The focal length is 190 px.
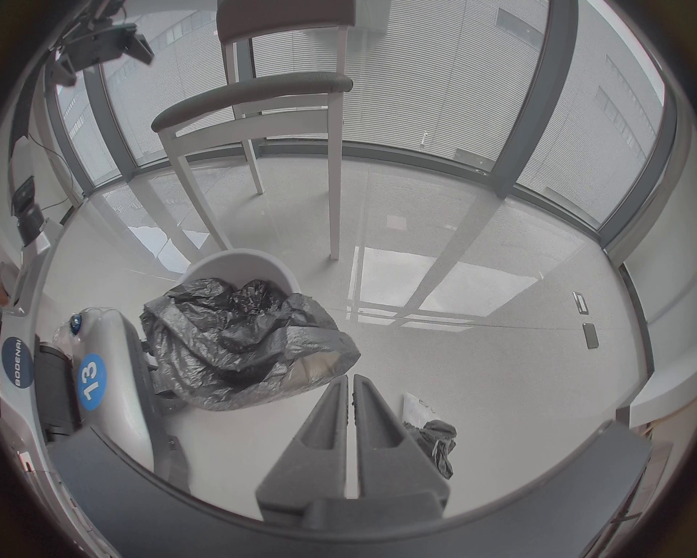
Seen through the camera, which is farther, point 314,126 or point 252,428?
point 252,428

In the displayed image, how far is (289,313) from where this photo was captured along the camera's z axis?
0.721 ft

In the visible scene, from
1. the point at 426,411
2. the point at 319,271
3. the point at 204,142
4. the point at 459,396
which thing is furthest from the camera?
the point at 319,271

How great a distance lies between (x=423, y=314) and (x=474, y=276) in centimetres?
25.5

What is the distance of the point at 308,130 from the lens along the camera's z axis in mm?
264

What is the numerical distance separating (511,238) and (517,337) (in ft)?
1.618

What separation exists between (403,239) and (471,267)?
0.857 ft

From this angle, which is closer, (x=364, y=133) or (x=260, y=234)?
(x=260, y=234)

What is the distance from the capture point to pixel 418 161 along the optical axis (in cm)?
91.0

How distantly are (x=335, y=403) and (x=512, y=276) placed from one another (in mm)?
804

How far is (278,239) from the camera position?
0.600 metres

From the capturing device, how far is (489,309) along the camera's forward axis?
1.633 feet

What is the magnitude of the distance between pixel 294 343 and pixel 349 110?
3.671 ft

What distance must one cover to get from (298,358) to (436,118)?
3.931 feet

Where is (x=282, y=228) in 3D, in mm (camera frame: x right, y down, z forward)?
(-232, -179, 628)

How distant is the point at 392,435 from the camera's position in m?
0.052

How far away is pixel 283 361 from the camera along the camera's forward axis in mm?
185

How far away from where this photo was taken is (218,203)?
2.324 feet

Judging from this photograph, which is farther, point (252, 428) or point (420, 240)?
point (420, 240)

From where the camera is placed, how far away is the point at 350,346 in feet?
0.753

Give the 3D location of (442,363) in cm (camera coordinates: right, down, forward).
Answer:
(23.6, 21.1, 41.6)

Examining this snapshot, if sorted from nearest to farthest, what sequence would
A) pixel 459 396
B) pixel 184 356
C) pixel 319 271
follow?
pixel 184 356 → pixel 459 396 → pixel 319 271

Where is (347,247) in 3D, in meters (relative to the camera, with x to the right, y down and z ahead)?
(-0.003, -0.101, 0.594)
